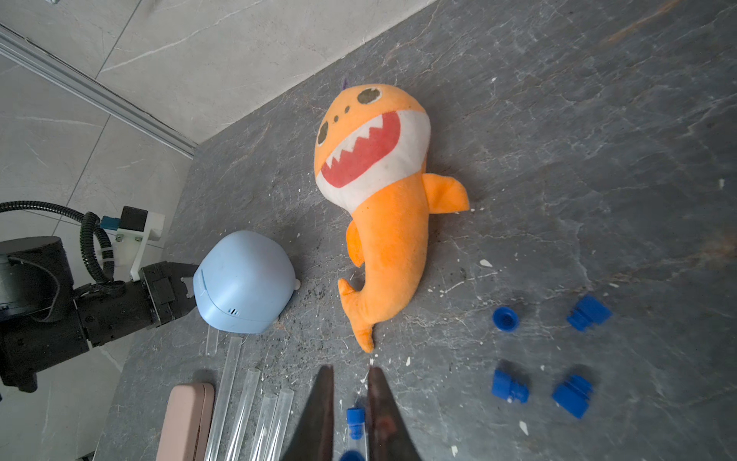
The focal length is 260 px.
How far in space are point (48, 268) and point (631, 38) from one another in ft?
1.751

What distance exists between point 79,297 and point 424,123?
383 millimetres

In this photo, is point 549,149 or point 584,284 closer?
point 584,284

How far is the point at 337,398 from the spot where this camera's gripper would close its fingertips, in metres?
0.187

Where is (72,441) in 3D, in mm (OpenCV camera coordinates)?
(-576, 402, 526)

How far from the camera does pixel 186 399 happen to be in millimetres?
341

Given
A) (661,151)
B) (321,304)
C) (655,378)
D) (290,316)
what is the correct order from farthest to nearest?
(290,316), (321,304), (661,151), (655,378)

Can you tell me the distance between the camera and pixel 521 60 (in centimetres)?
25.0

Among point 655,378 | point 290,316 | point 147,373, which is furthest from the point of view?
point 147,373

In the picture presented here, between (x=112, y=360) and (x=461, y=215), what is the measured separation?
79.3cm

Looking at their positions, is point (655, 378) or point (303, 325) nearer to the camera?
point (655, 378)

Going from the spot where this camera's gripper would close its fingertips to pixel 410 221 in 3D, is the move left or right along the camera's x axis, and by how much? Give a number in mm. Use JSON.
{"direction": "right", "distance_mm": 43}

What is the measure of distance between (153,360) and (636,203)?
69.3 cm

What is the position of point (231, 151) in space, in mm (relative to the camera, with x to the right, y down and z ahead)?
(-274, -163, 574)

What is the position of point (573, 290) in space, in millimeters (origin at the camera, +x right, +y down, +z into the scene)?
(151, 38, 178)

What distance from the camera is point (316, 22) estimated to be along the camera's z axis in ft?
1.375

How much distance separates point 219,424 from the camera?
0.331 m

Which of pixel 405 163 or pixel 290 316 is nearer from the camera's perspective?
pixel 405 163

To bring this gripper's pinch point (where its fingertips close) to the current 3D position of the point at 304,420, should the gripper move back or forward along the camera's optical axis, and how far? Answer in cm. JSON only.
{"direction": "back", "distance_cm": 2.9}

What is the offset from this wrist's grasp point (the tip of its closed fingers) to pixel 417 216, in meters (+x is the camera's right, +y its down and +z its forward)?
(0.050, -0.061, 0.113)

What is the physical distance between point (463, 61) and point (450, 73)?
0.67 inches

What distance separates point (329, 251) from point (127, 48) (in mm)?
587

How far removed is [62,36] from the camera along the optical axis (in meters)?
0.503

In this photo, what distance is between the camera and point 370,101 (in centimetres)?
22.0

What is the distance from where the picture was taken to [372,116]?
21.3 cm

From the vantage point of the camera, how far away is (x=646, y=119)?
18.3 centimetres

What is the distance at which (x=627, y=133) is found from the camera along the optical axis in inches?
7.35
